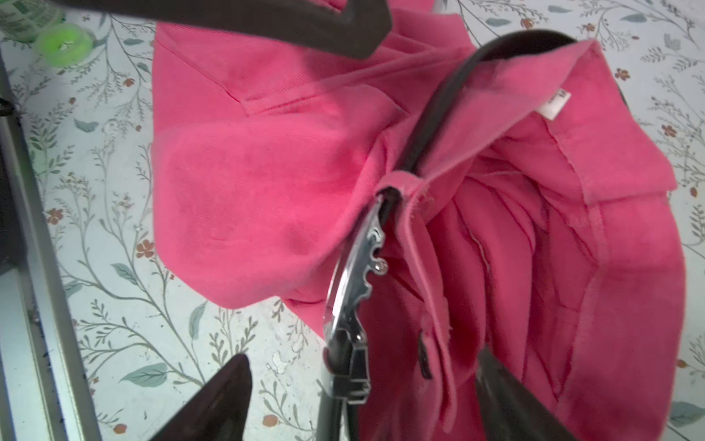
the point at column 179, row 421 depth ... 69 millimetres
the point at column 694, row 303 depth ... 224 millimetres
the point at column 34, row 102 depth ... 313 millimetres
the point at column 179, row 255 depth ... 172 millimetres
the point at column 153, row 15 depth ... 55 millimetres
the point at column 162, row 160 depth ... 176 millimetres
